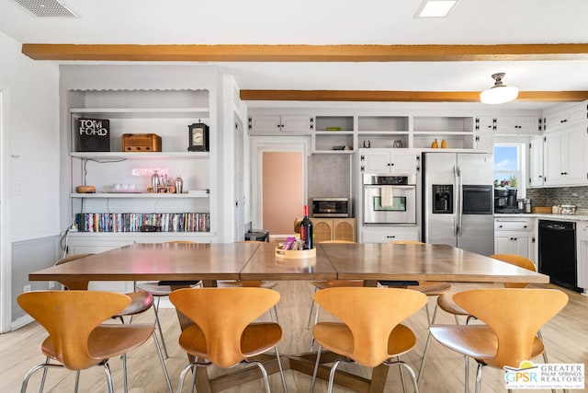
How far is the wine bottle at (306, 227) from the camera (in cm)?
236.5
